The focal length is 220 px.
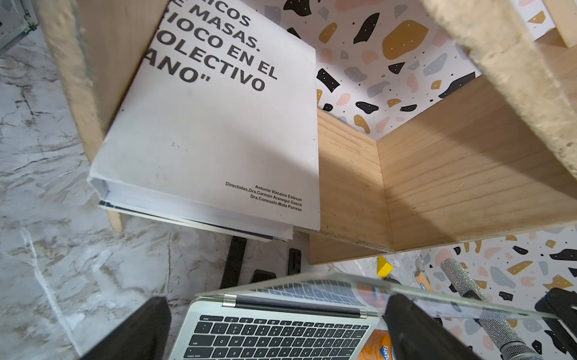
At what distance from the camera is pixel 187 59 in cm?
17.2

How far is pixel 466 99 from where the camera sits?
30.8 centimetres

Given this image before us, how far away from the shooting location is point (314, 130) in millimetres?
221

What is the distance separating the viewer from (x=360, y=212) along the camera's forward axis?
1.089 ft

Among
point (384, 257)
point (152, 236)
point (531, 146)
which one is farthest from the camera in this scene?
point (384, 257)

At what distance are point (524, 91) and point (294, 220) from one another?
0.439ft

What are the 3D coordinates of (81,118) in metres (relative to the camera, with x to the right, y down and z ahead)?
(-0.112, -0.031, 0.115)

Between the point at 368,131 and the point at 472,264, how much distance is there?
546 millimetres

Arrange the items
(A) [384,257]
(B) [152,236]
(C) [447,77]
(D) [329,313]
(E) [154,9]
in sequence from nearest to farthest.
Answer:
(E) [154,9] → (D) [329,313] → (B) [152,236] → (C) [447,77] → (A) [384,257]

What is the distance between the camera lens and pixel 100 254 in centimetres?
31.6

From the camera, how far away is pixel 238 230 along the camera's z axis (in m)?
0.190

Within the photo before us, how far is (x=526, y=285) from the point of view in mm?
599

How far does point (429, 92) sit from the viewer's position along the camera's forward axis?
1.446ft

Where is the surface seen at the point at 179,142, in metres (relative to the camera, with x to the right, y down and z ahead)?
(-0.073, -0.023, 0.143)

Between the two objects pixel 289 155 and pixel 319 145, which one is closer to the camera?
pixel 289 155

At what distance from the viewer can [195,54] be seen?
0.588 feet

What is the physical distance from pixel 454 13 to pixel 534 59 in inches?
1.51

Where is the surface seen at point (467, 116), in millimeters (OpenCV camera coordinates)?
(236, -79, 301)

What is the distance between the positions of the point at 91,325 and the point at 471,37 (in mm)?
451

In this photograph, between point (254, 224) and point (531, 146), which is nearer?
point (254, 224)

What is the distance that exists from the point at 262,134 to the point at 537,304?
0.823 metres

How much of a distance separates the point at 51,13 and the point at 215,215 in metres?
0.123
